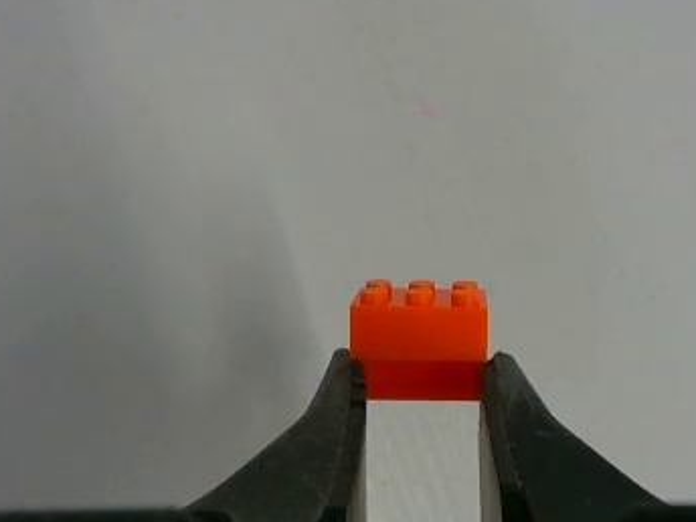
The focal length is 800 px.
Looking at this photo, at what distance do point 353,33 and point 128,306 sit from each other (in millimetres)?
127

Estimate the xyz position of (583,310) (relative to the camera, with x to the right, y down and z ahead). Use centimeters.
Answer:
(8.8, 1.9, 29.1)

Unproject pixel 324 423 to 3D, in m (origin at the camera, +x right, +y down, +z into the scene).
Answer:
(-0.003, 0.022, 0.109)

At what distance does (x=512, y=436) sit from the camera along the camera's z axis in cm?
10.1

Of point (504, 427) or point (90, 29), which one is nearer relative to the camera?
point (504, 427)

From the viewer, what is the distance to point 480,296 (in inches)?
5.63

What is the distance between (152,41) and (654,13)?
0.207 metres

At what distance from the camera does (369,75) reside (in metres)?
0.294

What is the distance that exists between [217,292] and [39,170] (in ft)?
0.220

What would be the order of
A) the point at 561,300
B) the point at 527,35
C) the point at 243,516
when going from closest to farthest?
the point at 243,516, the point at 561,300, the point at 527,35

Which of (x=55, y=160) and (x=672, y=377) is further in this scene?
(x=672, y=377)

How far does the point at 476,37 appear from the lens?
307mm

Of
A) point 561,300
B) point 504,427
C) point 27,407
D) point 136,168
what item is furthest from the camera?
point 561,300

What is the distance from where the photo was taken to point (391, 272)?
0.914ft

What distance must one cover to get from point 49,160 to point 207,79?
58 millimetres

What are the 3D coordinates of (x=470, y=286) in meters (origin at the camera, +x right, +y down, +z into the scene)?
(0.023, 0.005, 0.146)

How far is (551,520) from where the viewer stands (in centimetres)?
7.3

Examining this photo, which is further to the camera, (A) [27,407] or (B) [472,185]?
(B) [472,185]

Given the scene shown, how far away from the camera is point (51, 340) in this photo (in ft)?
0.823

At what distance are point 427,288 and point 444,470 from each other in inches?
5.61

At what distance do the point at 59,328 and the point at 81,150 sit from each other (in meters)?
0.058

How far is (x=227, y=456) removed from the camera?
0.254 m

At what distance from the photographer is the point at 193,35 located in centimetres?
28.3
